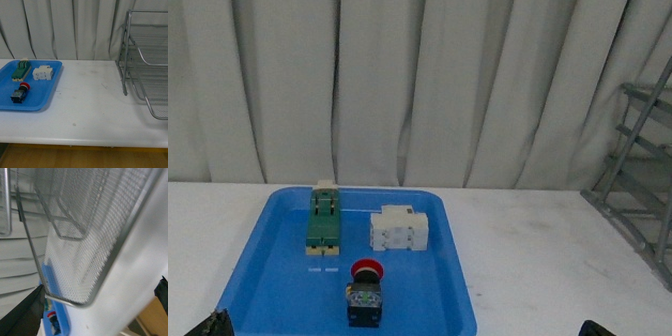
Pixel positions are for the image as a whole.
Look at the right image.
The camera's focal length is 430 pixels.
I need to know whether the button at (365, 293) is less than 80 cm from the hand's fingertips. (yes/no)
Yes
